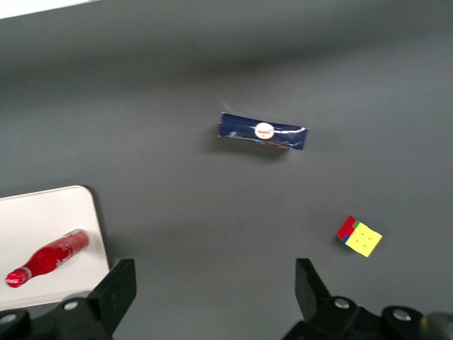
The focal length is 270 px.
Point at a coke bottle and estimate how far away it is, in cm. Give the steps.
Position in the image: (46, 258)
Opposite edges: (39, 248), (54, 269)
Apparent size = √((54 - 39)² + (269 - 248)²) = 26 px
Actual size ≈ 4.9 cm
Depth = focal length · actual size / apparent size = 270 · 4.9 / 26 = 50.9 cm
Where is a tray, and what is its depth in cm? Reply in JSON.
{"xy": [42, 216], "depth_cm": 63.1}
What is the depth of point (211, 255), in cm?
63.6
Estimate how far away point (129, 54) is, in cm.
59.0
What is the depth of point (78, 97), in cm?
60.2
